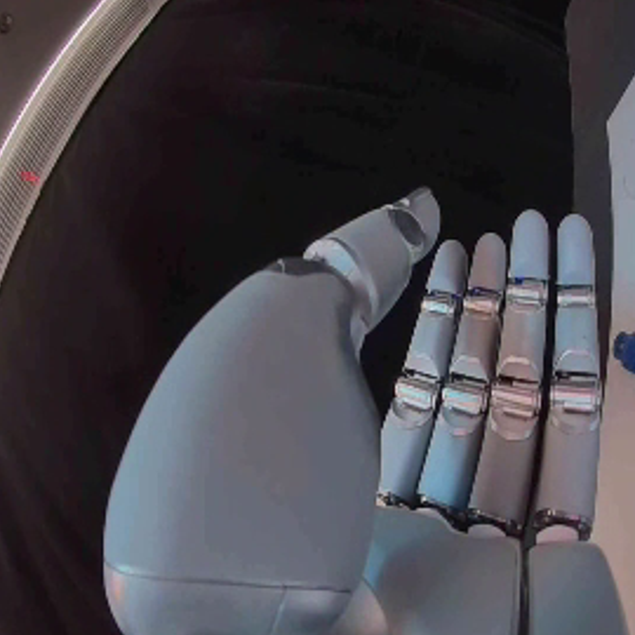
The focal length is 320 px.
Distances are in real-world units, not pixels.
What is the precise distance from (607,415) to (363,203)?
0.527m

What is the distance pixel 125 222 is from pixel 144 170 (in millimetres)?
132

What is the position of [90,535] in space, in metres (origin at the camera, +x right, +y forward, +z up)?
(-0.558, 0.599, -0.413)

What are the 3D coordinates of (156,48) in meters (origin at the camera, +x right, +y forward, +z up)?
(-0.643, 0.996, 0.828)

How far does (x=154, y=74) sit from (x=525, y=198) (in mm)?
1191

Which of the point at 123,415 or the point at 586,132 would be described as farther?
the point at 123,415

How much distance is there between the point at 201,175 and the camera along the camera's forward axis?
740mm

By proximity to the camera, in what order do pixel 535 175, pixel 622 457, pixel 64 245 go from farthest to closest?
pixel 64 245 → pixel 535 175 → pixel 622 457

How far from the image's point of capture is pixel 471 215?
562mm

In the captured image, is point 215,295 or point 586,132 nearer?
point 586,132

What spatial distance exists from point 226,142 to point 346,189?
342mm

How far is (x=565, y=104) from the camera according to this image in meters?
0.575

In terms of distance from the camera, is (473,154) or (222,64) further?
(222,64)

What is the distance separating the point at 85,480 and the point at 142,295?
15.61 inches

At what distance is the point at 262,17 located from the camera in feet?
2.866

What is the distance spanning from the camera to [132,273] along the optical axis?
0.721m

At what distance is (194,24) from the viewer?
38.36 inches

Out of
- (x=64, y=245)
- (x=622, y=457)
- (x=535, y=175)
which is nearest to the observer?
(x=622, y=457)

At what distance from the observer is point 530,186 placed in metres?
0.545

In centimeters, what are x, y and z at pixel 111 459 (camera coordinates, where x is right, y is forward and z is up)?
(-47.8, 62.9, -25.8)

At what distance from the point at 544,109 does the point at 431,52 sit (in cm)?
30.7

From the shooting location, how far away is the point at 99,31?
92.7cm

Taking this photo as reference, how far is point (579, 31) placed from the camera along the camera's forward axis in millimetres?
294
